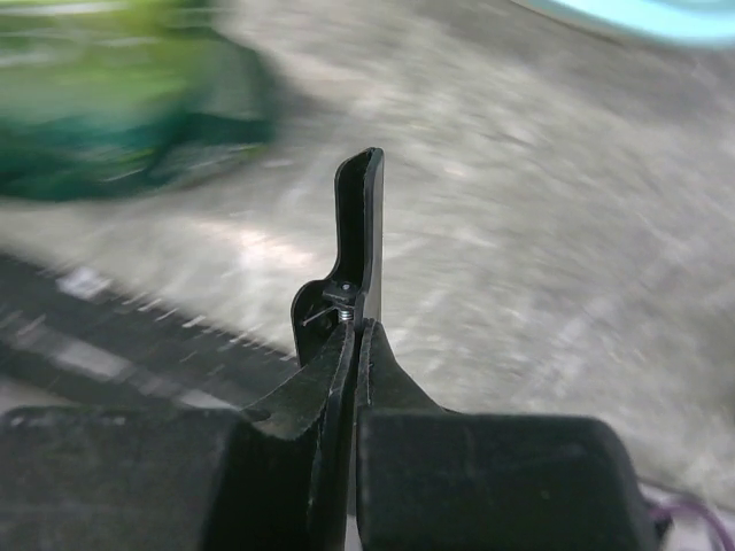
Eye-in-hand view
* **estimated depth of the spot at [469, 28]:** 0.30 metres
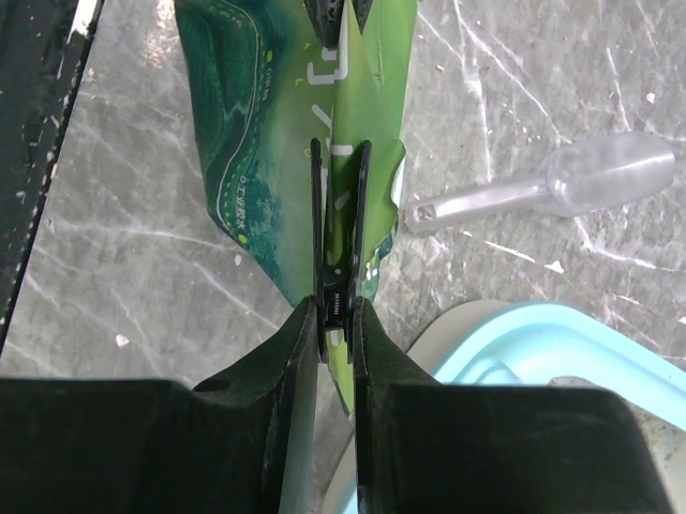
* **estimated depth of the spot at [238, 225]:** 0.20 metres
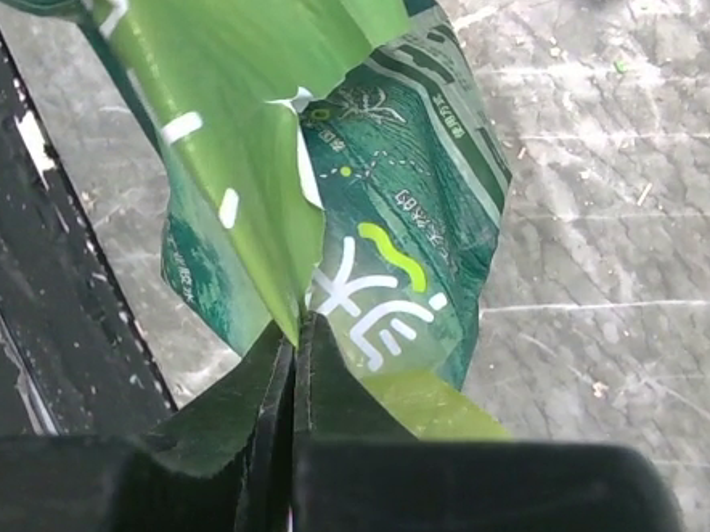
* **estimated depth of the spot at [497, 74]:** 0.28 metres
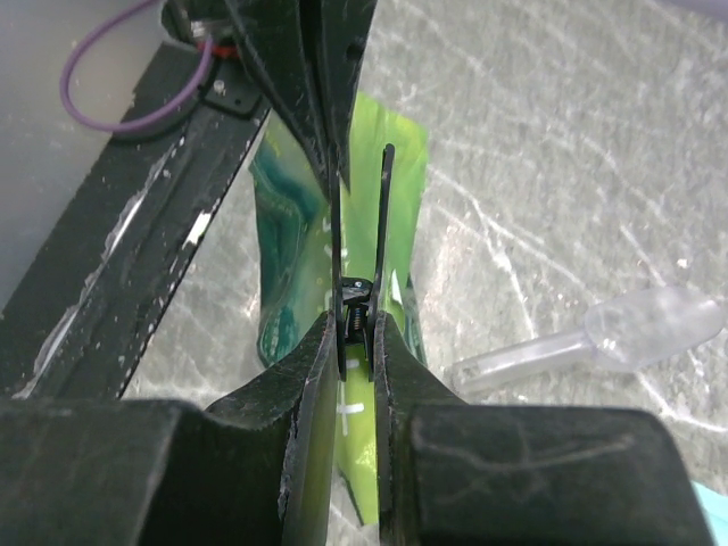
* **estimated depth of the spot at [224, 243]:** 0.40 metres
